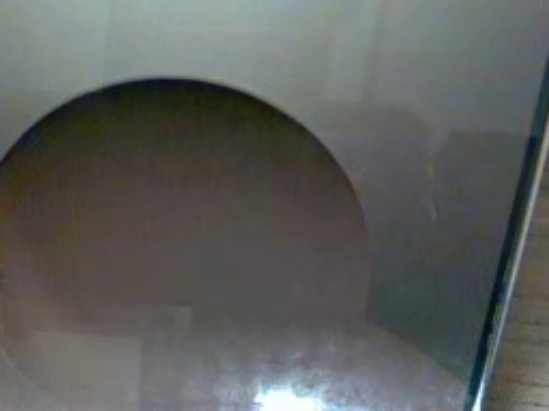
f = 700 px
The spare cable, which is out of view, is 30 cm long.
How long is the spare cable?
30 cm
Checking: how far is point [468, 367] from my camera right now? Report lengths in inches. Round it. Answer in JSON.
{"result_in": 4}
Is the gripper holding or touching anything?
No gripper fingers can be made out in this view, so it's not possible to tell whether it's holding anything.
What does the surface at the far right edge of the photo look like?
It is a brown surface that looks like wood.
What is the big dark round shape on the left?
It looks like a round opening or a dark disc in a grey, shiny panel, but it's not clear which.
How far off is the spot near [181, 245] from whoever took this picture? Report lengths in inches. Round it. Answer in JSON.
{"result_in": 3}
